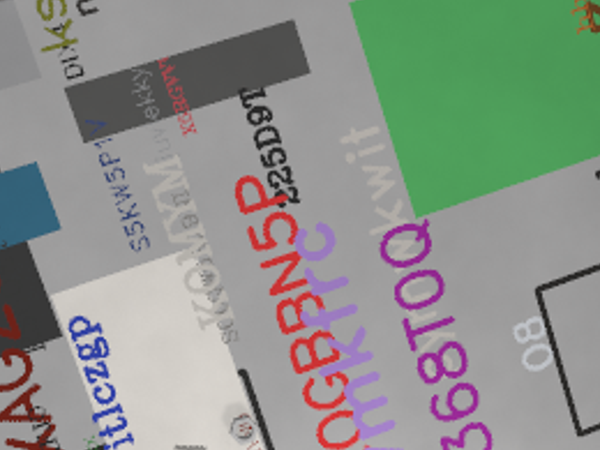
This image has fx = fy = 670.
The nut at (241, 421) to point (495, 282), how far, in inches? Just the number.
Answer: 6.1
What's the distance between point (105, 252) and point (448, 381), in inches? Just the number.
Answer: 7.6
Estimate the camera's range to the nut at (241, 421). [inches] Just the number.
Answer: 13.1
